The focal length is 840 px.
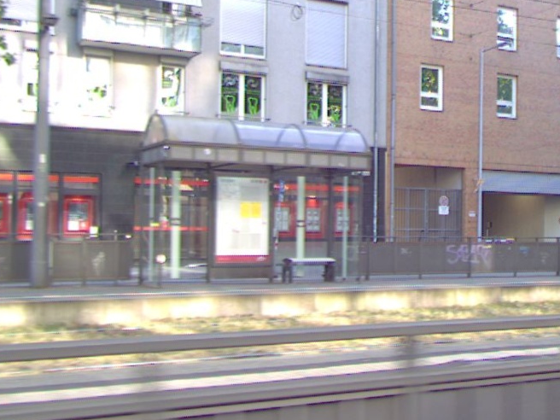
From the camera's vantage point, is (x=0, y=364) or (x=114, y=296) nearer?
(x=0, y=364)

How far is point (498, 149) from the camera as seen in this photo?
34.7m

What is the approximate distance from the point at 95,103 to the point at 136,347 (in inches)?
729

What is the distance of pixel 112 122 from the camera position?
28.0 m

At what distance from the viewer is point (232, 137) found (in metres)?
16.0

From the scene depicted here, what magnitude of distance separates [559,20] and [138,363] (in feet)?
18.6

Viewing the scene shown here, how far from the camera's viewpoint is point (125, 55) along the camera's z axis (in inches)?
1110

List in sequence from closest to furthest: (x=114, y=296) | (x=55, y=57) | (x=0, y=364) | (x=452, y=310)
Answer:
(x=0, y=364) < (x=114, y=296) < (x=452, y=310) < (x=55, y=57)

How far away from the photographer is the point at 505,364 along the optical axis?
22.3 feet

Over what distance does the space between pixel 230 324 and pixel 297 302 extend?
2.10m

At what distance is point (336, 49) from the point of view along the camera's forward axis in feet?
103

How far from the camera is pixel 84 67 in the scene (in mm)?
30134

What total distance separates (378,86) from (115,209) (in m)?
11.0

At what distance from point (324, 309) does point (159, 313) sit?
2938 millimetres

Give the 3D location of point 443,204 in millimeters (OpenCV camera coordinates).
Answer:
(6735, -210, 33894)

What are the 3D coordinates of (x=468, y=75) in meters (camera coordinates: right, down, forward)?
(7.81, -5.34, 34.09)

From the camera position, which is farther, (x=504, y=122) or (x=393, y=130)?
(x=504, y=122)

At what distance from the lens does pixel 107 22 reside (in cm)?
2688

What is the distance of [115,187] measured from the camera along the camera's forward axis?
2805 cm

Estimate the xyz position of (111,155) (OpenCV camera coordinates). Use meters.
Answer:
(-5.34, -1.68, 28.00)

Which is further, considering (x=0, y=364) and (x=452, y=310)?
(x=452, y=310)

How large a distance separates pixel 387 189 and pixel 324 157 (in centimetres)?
1588

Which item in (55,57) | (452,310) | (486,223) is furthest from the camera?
(486,223)
